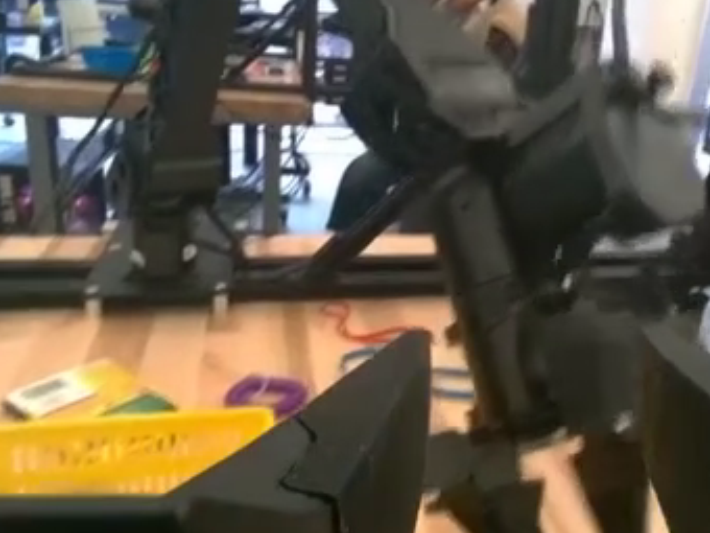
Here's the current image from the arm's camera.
Q: Which is the far one, the spot at (x=339, y=153) or the spot at (x=456, y=53)?
A: The spot at (x=339, y=153)
Q: Which is the far one, the spot at (x=518, y=166) or the spot at (x=696, y=239)?
A: The spot at (x=696, y=239)
Q: Which is the far one, the spot at (x=241, y=291) or the spot at (x=374, y=15)?
A: The spot at (x=241, y=291)
Q: For this image, determine the depth of the spot at (x=454, y=99). Give it in cm.
A: Around 31.3 centimeters
Q: Please determine how far apart the spot at (x=374, y=15) and the spot at (x=696, y=239) are. Give it in cm.
A: Around 57.7 centimeters
Q: What's the distance between the spot at (x=456, y=53) and the spot at (x=518, y=166)? Give it in cm.
A: Around 8.6 centimeters
